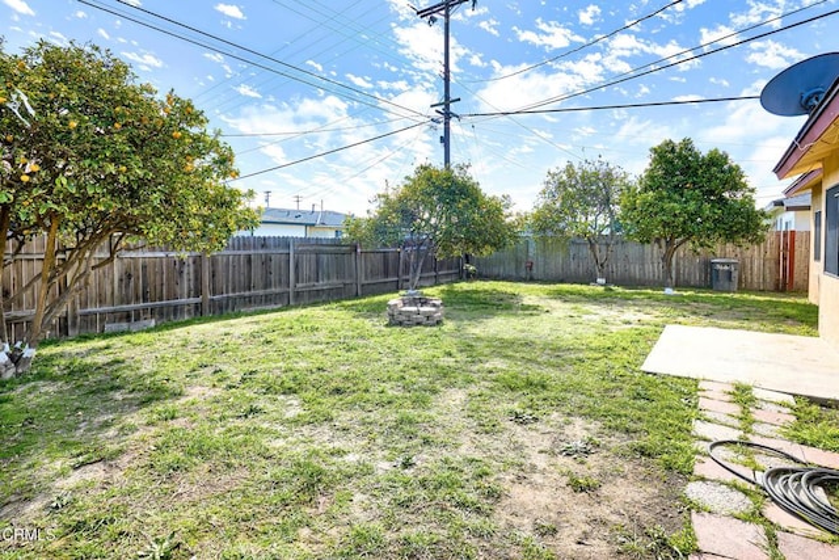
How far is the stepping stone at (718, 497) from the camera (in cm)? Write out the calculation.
Opposite edges: (685, 489), (752, 507)
Actual span ≈ 32.5 cm
Apparent span = sqrt((752 - 685)^2 + (507 - 489)^2) = 69 px
Focal length ≈ 430 px
Depth = focal length * actual span / apparent span = 430 * 32.5 / 69 = 202.5 cm
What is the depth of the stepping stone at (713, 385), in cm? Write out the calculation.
Opposite edges: (698, 384), (733, 388)
Actual span ≈ 29.8 cm
Apparent span = sqrt((733 - 698)^2 + (388 - 384)^2) = 35 px
Depth = focal length * actual span / apparent span = 430 * 29.8 / 35 = 366.1 cm
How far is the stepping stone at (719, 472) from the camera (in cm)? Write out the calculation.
Opposite edges: (693, 465), (742, 480)
Actual span ≈ 26.6 cm
Apparent span = sqrt((742 - 693)^2 + (480 - 465)^2) = 51 px
Depth = focal length * actual span / apparent span = 430 * 26.6 / 51 = 224.3 cm
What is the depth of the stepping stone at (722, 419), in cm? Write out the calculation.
Opposite edges: (699, 413), (739, 422)
Actual span ≈ 27.4 cm
Apparent span = sqrt((739 - 699)^2 + (422 - 413)^2) = 41 px
Depth = focal length * actual span / apparent span = 430 * 27.4 / 41 = 287.4 cm
